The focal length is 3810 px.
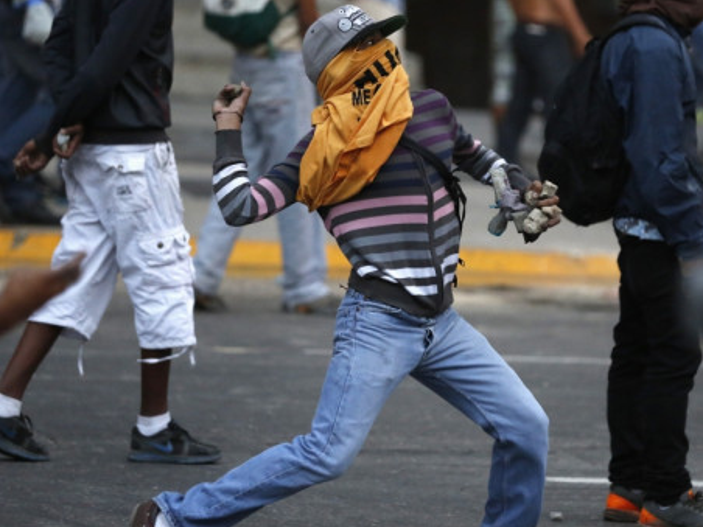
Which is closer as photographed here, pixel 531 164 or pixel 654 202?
pixel 654 202

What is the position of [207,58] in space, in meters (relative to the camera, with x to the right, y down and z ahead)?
(-1.13, -1.61, 29.88)

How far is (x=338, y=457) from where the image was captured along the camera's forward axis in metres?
9.85

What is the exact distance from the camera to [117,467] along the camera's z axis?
511 inches

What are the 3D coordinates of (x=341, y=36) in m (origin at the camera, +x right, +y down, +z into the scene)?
(-0.03, -0.60, 10.06)

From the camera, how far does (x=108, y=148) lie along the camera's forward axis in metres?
13.0

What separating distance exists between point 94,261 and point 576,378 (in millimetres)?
3946

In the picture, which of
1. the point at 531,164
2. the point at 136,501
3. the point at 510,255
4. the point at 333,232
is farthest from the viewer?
the point at 531,164

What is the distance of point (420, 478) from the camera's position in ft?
42.8

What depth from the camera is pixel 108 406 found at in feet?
48.6

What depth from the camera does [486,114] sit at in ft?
106

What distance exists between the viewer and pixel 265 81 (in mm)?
18444

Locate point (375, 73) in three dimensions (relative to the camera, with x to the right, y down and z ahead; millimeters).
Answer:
(64, -502, 10085)

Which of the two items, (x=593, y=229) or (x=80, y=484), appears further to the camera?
(x=593, y=229)

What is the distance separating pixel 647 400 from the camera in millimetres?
11746

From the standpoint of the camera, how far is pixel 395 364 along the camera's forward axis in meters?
9.97

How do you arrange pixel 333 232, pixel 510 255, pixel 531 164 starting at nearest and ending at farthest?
1. pixel 333 232
2. pixel 510 255
3. pixel 531 164

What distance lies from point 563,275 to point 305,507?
9.32m

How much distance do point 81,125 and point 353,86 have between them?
9.70ft

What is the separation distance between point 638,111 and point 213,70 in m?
18.5

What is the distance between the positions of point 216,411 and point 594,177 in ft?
11.7

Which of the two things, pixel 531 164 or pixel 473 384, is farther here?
pixel 531 164

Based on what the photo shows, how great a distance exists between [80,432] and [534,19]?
10758mm
